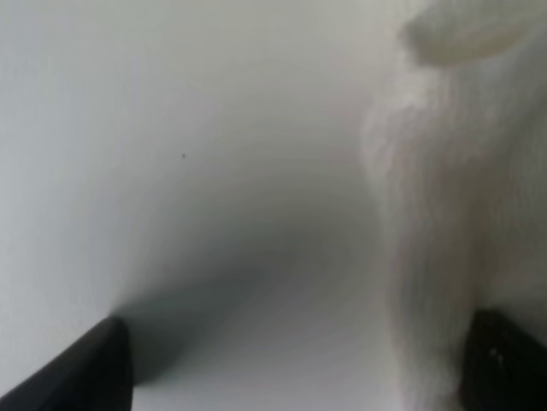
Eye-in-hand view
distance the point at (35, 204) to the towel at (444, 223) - 87 millimeters.
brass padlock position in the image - Not in the image.
